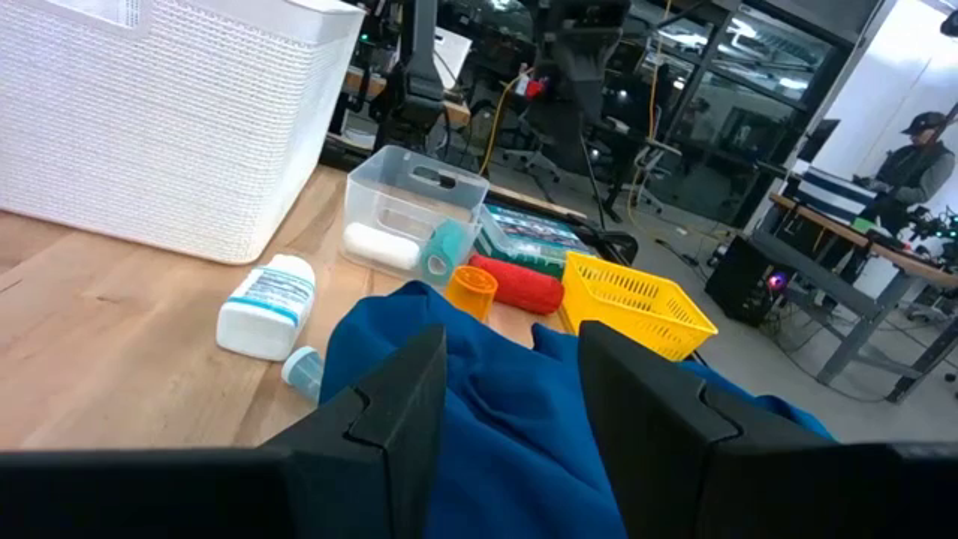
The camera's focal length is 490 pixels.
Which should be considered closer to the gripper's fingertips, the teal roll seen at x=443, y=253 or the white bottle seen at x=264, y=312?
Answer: The white bottle
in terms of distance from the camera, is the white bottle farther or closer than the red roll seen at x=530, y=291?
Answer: Closer
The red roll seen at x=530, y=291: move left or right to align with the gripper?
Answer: Left
